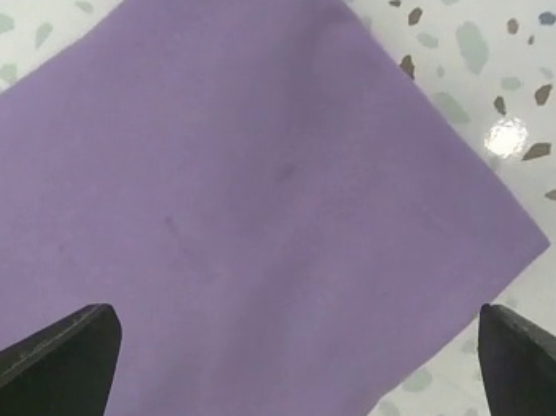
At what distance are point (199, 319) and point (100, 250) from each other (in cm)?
5.7

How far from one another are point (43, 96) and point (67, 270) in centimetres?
8.4

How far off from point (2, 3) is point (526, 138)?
271mm

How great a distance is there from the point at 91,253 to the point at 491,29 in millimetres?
234

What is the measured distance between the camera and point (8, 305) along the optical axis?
298mm

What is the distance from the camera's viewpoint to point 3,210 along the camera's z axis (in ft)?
0.99

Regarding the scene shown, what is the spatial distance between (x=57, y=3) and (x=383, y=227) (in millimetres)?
193

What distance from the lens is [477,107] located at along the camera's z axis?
31.7cm

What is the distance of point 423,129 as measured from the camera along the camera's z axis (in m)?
0.31

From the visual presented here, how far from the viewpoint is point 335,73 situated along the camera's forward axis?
314 mm

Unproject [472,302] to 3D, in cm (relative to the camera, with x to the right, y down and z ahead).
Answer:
(9.9, 4.8, 30.8)

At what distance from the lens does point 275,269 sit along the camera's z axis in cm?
30.5

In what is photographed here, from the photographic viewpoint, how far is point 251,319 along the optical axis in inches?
11.91

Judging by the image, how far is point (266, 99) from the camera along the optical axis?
1.023 ft

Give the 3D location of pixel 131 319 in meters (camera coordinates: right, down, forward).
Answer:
(-0.069, 0.053, 0.300)

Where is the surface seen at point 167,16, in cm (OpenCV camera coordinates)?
(-5.4, -9.5, 31.2)

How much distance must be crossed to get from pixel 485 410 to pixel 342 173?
14.0 cm

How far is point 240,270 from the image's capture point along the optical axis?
0.30 metres
